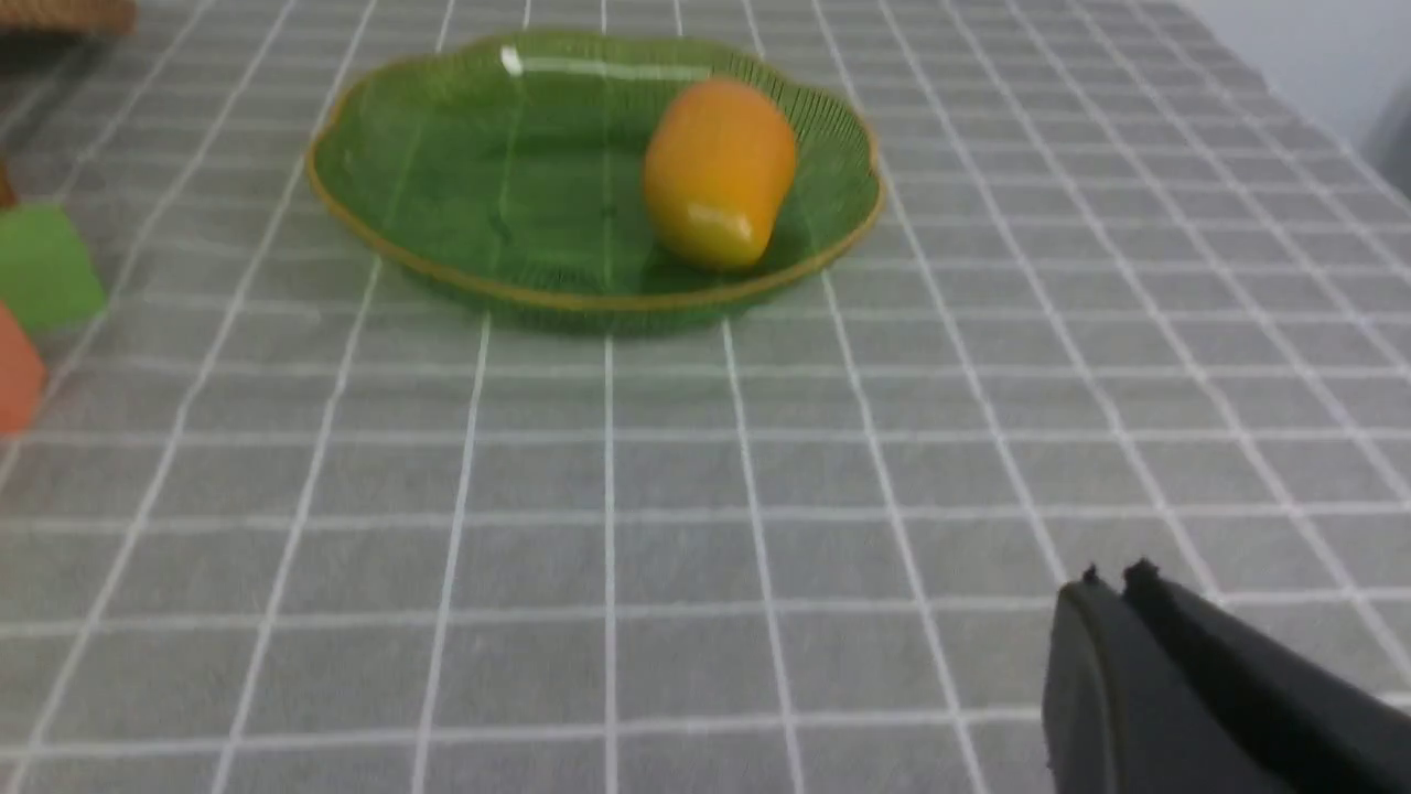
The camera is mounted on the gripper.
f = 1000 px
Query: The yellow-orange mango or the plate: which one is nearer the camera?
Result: the yellow-orange mango
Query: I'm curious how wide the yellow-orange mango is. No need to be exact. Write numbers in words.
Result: six centimetres
